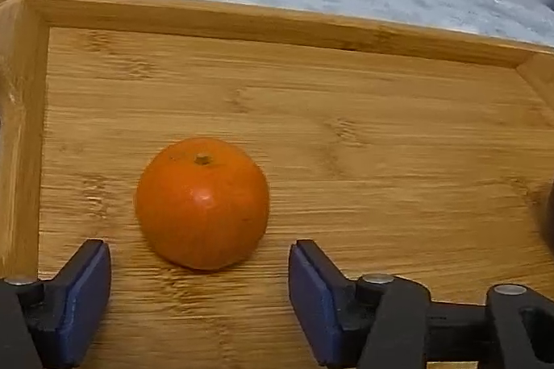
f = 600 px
Side to side, the width of the small orange at <199, 196> is about 4.0 cm.
The distance between the lens and the wooden tray is 26.2 cm.
The distance from the wooden tray at <406, 149> to the small orange at <199, 196> is 13.0 cm.
The small orange at <199, 196> is at a depth of 17.2 cm.
